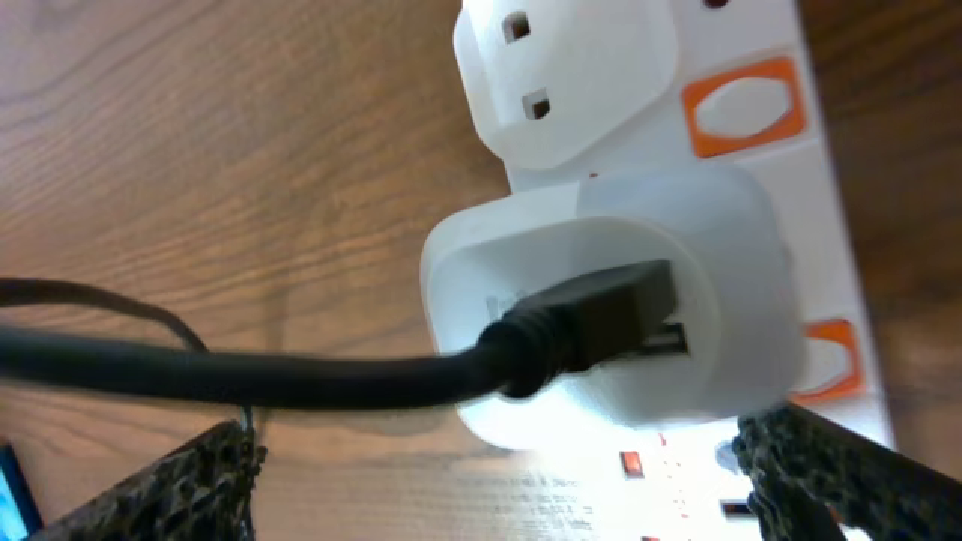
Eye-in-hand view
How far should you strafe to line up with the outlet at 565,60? Right by 0.020 m.
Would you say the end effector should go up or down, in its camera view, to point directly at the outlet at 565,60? Up.
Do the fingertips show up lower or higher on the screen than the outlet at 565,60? Lower.
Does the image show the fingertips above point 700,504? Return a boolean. True.
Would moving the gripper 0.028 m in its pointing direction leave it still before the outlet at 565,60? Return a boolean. True
